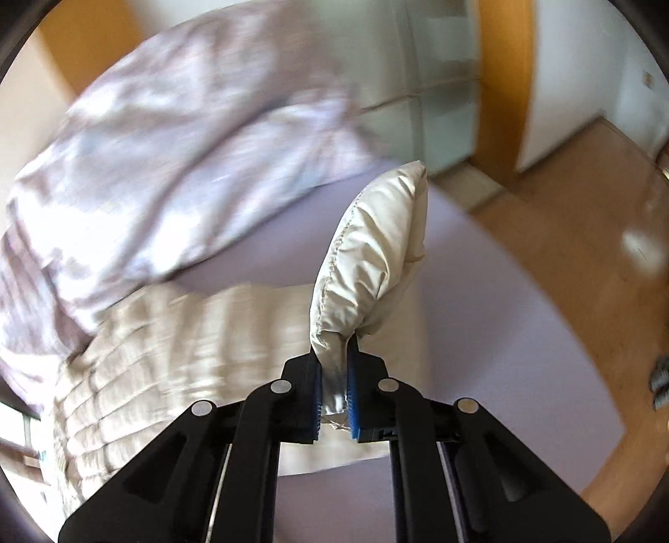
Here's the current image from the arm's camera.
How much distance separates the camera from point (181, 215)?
About 29.2 centimetres.
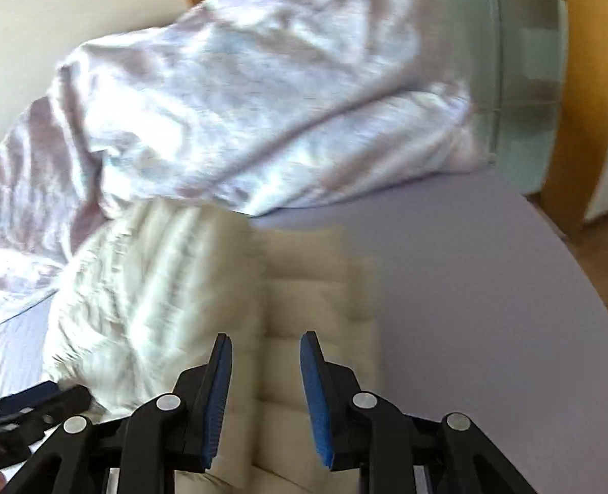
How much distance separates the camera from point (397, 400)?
About 24.7 centimetres.
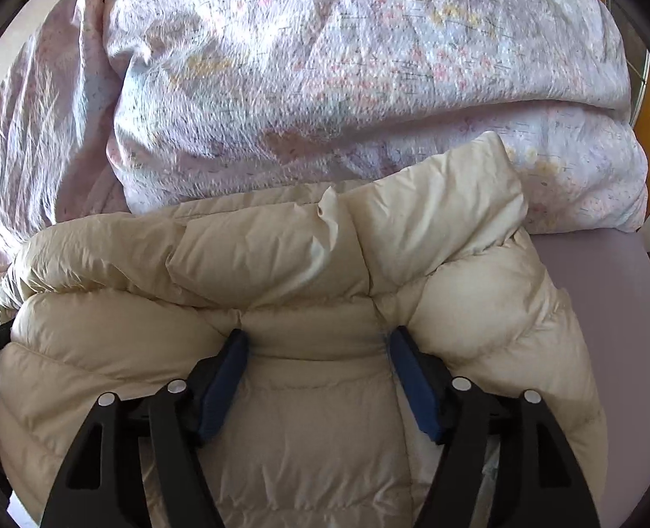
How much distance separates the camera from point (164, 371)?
About 8.4 centimetres.
